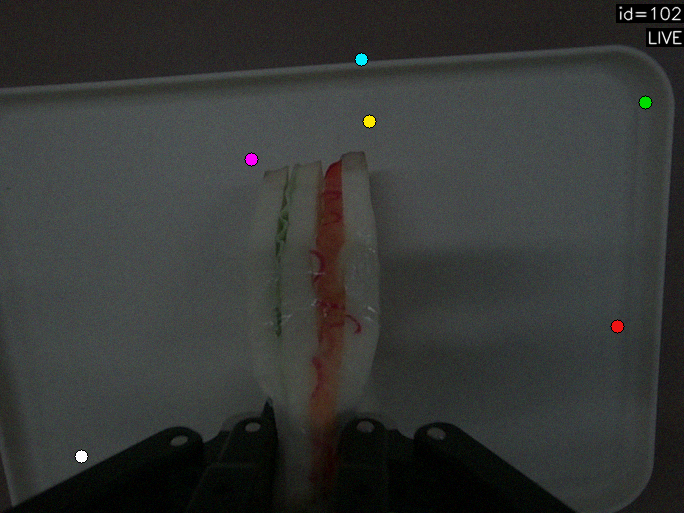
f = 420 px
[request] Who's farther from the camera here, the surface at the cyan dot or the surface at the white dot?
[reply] The surface at the white dot.
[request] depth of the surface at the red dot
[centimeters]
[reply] Around 23.9 cm.
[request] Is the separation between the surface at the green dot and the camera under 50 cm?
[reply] Yes.
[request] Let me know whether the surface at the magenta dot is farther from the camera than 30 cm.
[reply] No.
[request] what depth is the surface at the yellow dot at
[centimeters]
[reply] Around 22.0 cm.
